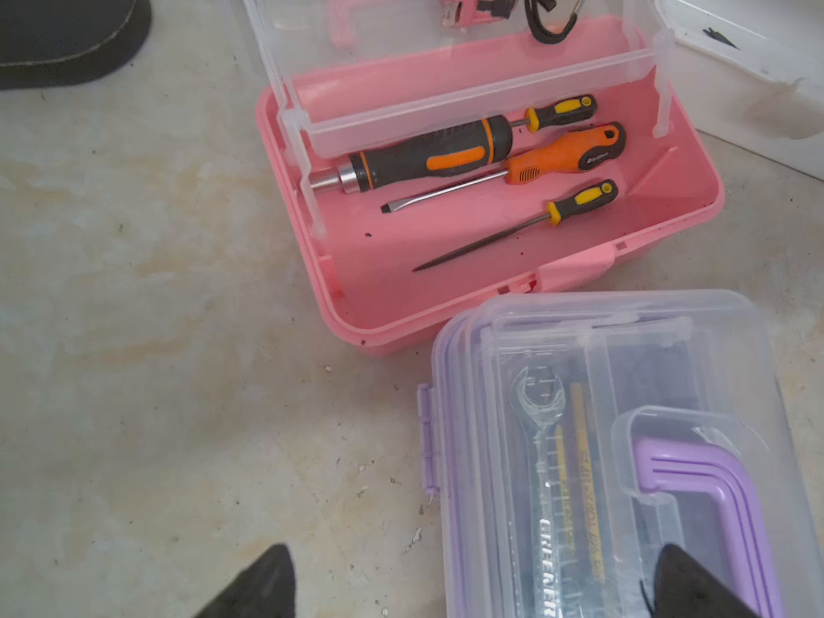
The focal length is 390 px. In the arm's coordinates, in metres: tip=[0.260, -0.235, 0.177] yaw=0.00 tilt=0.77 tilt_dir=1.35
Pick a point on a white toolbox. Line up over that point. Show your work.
White toolbox: at (802, 111)
Going straight down, the gripper lands at: (407, 490)
Error right in the picture ≈ 0.289 m
Error up in the picture ≈ 0.257 m
Picture right, in the arm's axes = (cos(yaw), sin(yaw)) = (cos(0.00), sin(0.00)) = (1.000, 0.000)
Picture up, in the arm's axes = (-sin(yaw), cos(yaw)) = (0.000, 1.000)
Move = error right × picture right + error up × picture up = 0.289 × (1.000, 0.000) + 0.257 × (0.000, 1.000) = (0.289, 0.257) m
Target = tip + move = (0.260, -0.235) + (0.289, 0.257) = (0.549, 0.022) m
Length of the move = √(0.289² + 0.257²) = 0.387 m
Lined up before moving (within 0.02 m)? 0.387 ≥ 0.02, so no
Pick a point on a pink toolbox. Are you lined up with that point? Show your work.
Pink toolbox: at (373, 290)
Going straight down, the gripper lands at: (407, 490)
Error right in the picture ≈ -0.028 m
Error up in the picture ≈ 0.122 m
Picture right, in the arm's axes = (cos(yaw), sin(yaw)) = (cos(0.00), sin(0.00)) = (1.000, 0.000)
Picture up, in the arm's axes = (-sin(yaw), cos(yaw)) = (0.000, 1.000)
Move = error right × picture right + error up × picture up = -0.028 × (1.000, 0.000) + 0.122 × (0.000, 1.000) = (-0.028, 0.122) m
Target = tip + move = (0.260, -0.235) + (-0.028, 0.122) = (0.232, -0.113) m
Length of the move = √((-0.028)² + 0.122²) = 0.125 m
Lined up (within 0.02 m)? 0.125 ≥ 0.02, so no
